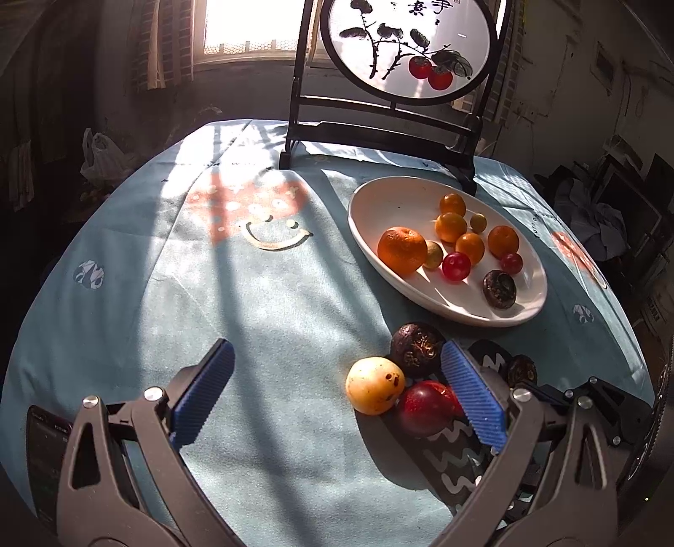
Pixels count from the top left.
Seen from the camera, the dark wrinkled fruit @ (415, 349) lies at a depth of 17.4 cm.
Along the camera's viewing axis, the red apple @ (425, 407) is 13.4 cm out.
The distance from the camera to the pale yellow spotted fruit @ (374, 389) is 14.3 cm.
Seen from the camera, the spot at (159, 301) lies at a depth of 18.3 cm.
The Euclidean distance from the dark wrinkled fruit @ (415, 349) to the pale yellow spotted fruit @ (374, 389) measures 4.8 cm.
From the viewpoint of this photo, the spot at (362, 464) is 13.1 cm away.
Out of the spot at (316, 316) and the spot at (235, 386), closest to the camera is the spot at (235, 386).
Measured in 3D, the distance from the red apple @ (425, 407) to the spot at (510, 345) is 14.0 cm.
